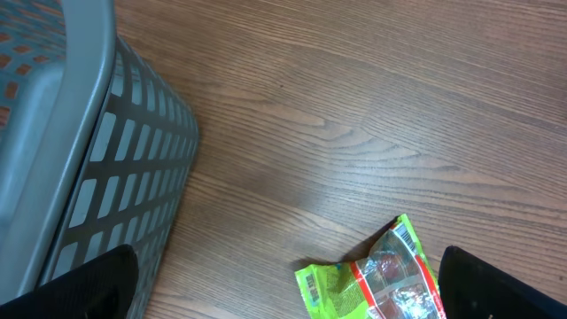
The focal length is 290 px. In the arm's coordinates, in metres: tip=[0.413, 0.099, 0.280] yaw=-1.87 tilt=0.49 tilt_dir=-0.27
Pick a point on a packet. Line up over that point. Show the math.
Packet: pixel (378, 287)
Where the gripper would land: (287, 194)
Error right in the image: about 0.109 m
Error up in the image: about -0.107 m
Image right, in the arm's axes = (cos(yaw), sin(yaw)) = (cos(-1.87), sin(-1.87)) = (-0.295, -0.956)
Image up, in the arm's axes = (-sin(yaw), cos(yaw)) = (0.956, -0.295)
Move = error right * image right + error up * image up = 0.109 * (-0.295, -0.956) + (-0.107) * (0.956, -0.295) = (-0.134, -0.073) m
Goal = tip + move = (0.413, 0.099) + (-0.134, -0.073) = (0.279, 0.026) m
Length of the move = sqrt((-0.134)^2 + (-0.073)^2) = 0.153 m
Lined up to begin with (within 0.02 m)? 0.153 >= 0.02, so no
